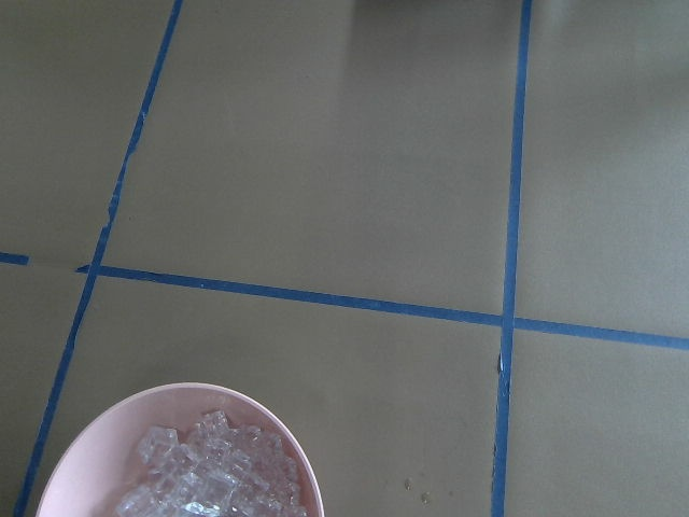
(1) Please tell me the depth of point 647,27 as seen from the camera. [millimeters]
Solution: Roughly 537 millimeters.
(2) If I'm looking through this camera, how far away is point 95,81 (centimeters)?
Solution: Around 56.8 centimeters.
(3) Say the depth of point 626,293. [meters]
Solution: 0.453 meters from the camera.
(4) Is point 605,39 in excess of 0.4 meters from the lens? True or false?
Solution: true
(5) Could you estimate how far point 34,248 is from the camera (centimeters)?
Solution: Depth: 50.9 centimeters.
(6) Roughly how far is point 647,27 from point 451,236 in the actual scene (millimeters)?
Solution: Somewhere around 326 millimeters.
